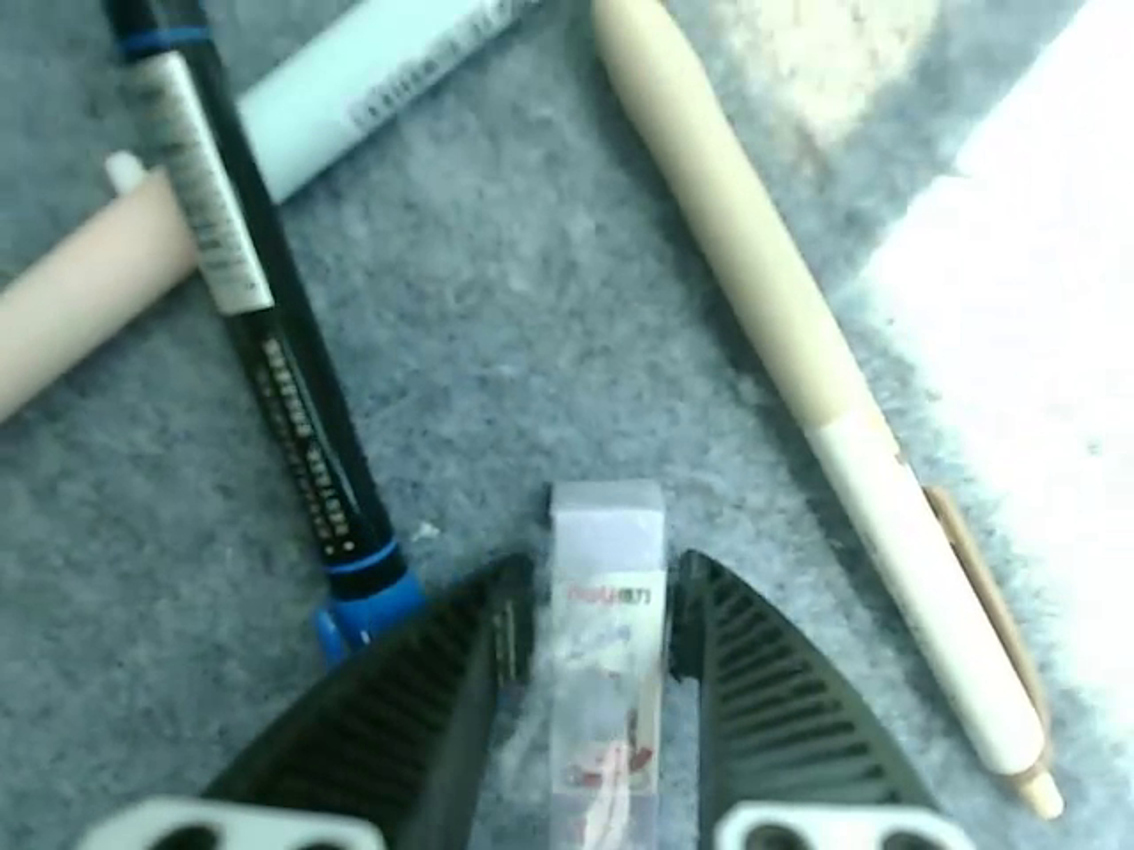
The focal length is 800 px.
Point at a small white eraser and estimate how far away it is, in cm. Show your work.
Position in the image: (603, 695)
Edges: (546, 663), (661, 666)
Size in pixels = √((661 - 546)² + (666 - 663)²) = 115 px
Actual size ≈ 1.7 cm
Distance from the camera = focal length × actual size / size in pixels = 800 × 1.7 / 115 = 11.8 cm
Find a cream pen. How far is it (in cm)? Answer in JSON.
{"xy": [815, 408], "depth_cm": 11.2}
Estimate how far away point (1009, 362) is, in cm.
11.9
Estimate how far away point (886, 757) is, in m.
0.085
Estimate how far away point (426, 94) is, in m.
0.109
